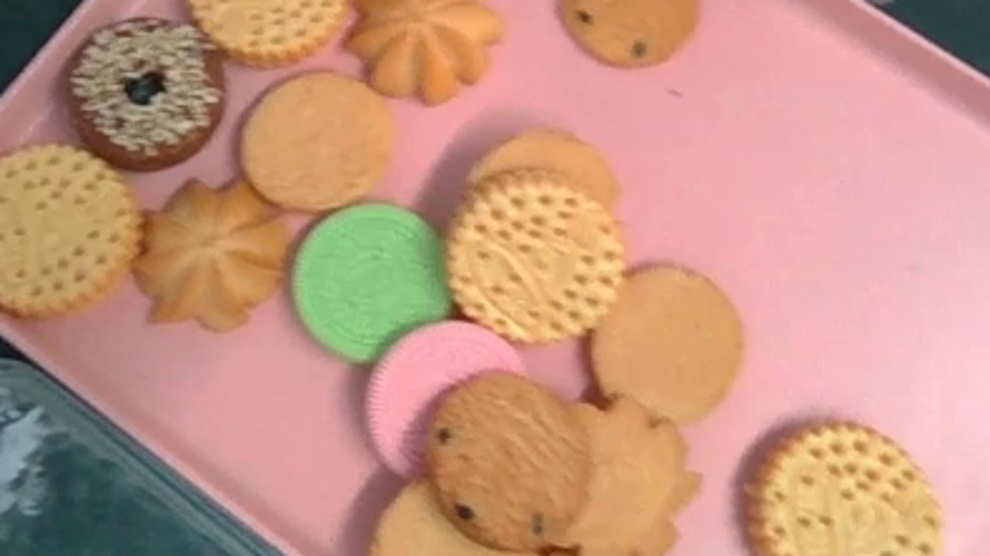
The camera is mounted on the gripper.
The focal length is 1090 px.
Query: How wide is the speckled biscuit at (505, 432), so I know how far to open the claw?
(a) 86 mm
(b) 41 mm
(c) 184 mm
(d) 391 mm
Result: b
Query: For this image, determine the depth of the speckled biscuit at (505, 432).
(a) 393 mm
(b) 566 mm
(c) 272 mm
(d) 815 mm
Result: c
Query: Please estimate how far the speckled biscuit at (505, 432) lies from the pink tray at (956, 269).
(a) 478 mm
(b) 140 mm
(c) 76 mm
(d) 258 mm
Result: b
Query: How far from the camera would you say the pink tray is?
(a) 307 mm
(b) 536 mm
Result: a
